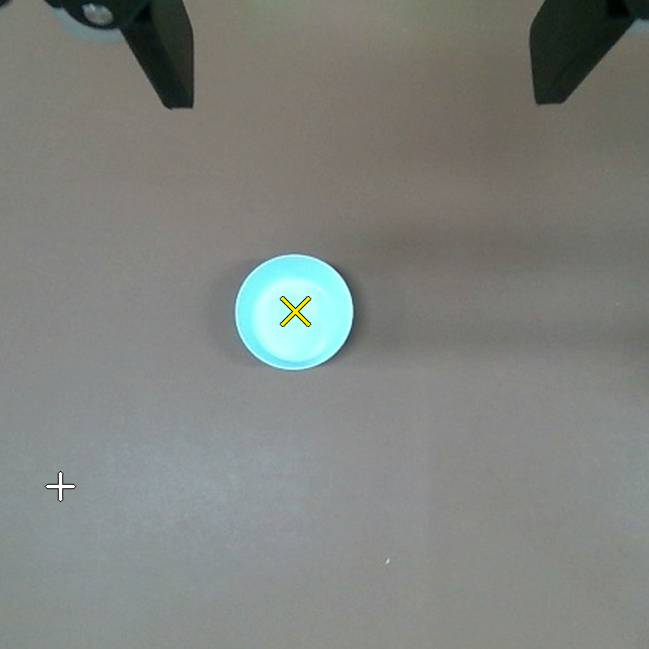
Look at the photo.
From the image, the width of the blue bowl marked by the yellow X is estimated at 5 in.
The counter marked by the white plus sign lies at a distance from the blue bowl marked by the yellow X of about 12 in.
